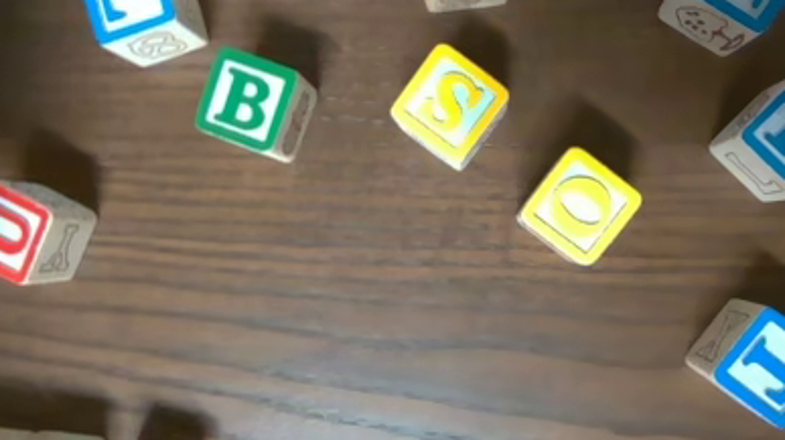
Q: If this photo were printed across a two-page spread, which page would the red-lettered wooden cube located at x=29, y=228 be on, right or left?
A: Left
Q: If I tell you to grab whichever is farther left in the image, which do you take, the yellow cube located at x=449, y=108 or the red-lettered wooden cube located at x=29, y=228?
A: The red-lettered wooden cube
